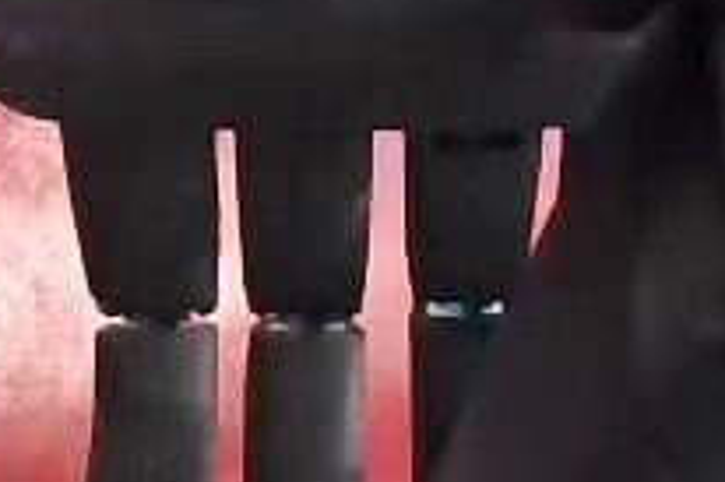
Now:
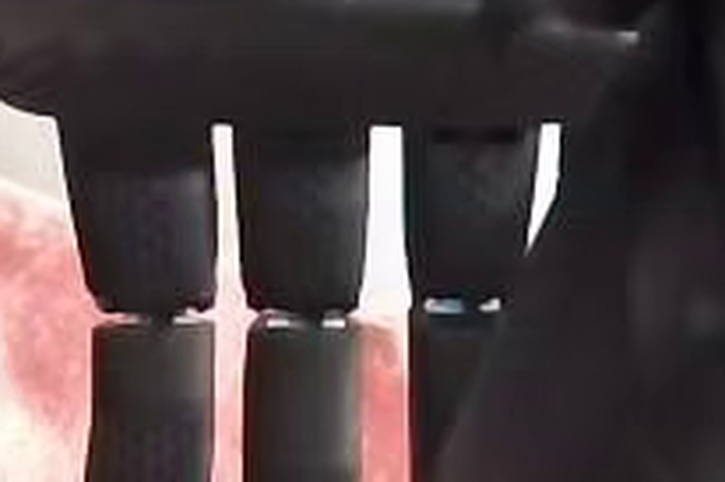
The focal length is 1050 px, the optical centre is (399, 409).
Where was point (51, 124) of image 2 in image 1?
on the gripper
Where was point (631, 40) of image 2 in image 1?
on the gripper
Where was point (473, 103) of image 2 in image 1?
on the gripper
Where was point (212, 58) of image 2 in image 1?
on the gripper
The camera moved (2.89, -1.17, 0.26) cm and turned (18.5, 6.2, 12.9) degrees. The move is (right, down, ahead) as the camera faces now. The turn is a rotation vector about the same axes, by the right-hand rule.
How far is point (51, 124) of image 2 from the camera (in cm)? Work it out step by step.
Same point in image 1: it moves with the camera, so can't triangulate
Estimated depth ≈ 5.2 cm
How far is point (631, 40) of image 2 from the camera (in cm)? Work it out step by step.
Same point in image 1: it moves with the camera, so can't triangulate
Estimated depth ≈ 6.7 cm
